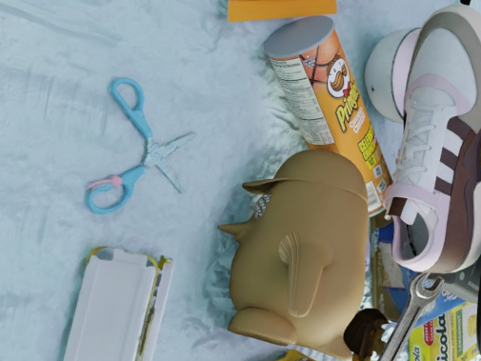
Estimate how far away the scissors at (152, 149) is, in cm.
78.3
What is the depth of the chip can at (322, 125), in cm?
93.7
